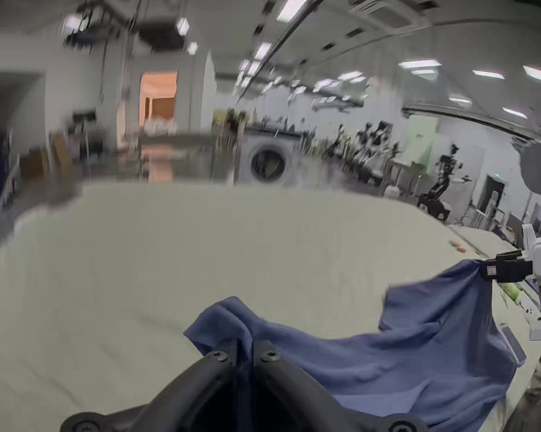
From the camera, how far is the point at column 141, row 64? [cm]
Looks like 490.6 cm.

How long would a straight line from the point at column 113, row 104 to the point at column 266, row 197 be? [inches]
Best guess: 256.3 in.

